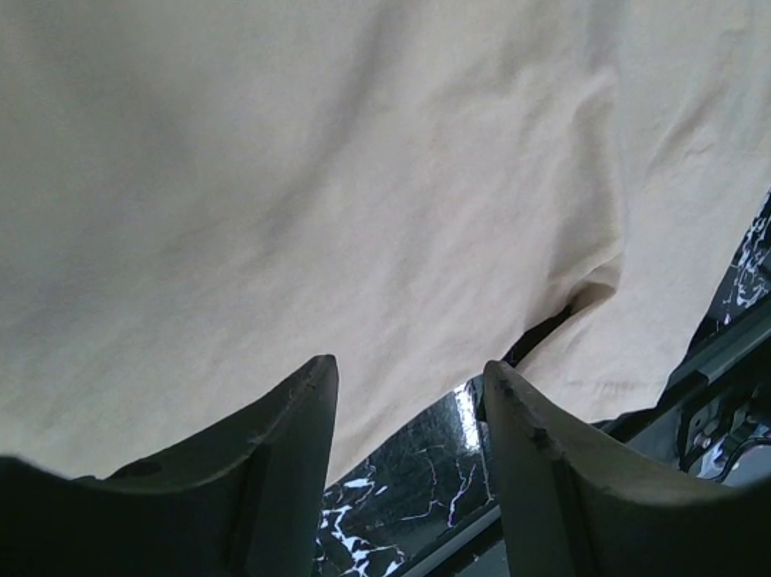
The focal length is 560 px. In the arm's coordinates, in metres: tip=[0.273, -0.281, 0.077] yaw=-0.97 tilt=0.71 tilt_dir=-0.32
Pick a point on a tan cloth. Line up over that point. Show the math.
Tan cloth: at (245, 165)
Spot straight below the gripper: (308, 286)
Error right in the image ~ -0.018 m
Error up in the image ~ 0.045 m
Image right, in the arm's axes = (cos(yaw), sin(yaw)) = (cos(-0.97), sin(-0.97)) = (0.565, -0.825)
Image up, in the arm's axes = (-sin(yaw), cos(yaw)) = (0.825, 0.565)
Move = error right * image right + error up * image up = -0.018 * (0.565, -0.825) + 0.045 * (0.825, 0.565) = (0.027, 0.040) m
Target = tip + move = (0.273, -0.281) + (0.027, 0.040) = (0.300, -0.241) m
Length of the move = sqrt(0.027**2 + 0.040**2) = 0.048 m
Lined up already (within 0.02 m)? 0.048 >= 0.02, so no
